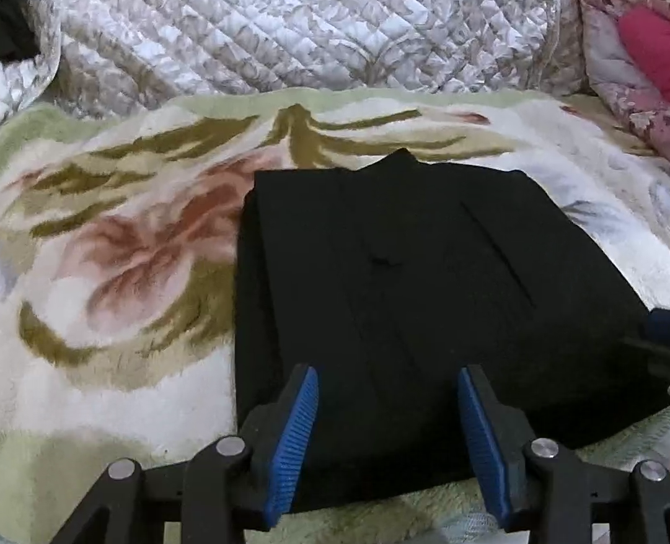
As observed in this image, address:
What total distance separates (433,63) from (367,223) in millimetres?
415

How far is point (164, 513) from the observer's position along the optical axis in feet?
0.216

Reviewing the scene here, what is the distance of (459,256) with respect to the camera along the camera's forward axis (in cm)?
17.7

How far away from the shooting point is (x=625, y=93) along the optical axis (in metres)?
0.417

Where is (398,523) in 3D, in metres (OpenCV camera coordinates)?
(0.020, 0.091, 0.115)

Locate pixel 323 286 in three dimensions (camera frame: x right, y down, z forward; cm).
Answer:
(-0.5, 0.6, 16.4)

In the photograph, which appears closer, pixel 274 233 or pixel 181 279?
pixel 274 233

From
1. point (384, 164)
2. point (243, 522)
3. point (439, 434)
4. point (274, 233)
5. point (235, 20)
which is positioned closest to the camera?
point (243, 522)

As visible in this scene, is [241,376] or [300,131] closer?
[241,376]

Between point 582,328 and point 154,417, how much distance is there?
0.194 meters

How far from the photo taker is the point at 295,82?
469 mm

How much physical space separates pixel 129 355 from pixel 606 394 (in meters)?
0.223

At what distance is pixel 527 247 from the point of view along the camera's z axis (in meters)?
0.183

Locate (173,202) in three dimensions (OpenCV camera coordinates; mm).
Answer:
(-133, -55, 287)

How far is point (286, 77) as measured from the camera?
1.520 ft

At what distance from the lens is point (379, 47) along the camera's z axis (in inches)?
17.64

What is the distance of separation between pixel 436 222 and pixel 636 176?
0.264 m

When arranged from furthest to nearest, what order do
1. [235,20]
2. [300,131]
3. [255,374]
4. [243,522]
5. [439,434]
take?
[235,20], [300,131], [255,374], [439,434], [243,522]

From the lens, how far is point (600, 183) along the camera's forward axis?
302mm

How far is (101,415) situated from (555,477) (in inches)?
7.00

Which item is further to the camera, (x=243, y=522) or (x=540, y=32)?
(x=540, y=32)

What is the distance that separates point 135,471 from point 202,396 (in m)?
0.087

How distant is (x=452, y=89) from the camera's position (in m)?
0.501
